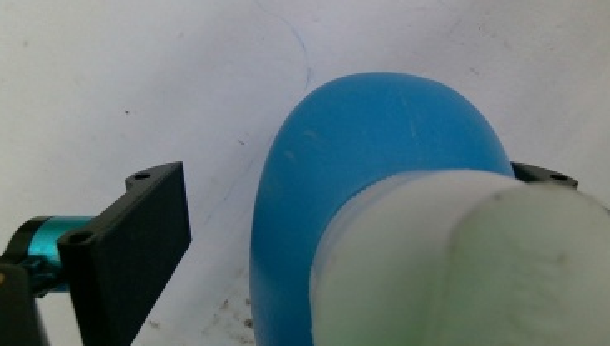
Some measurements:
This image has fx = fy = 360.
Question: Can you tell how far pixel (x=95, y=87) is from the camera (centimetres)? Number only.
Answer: 21.9

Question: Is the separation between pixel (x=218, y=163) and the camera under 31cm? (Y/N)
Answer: Y

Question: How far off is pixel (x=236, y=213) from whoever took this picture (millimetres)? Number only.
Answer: 225

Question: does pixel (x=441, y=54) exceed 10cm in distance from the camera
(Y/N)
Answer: Y

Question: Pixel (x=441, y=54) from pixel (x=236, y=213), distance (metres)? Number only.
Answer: 0.165

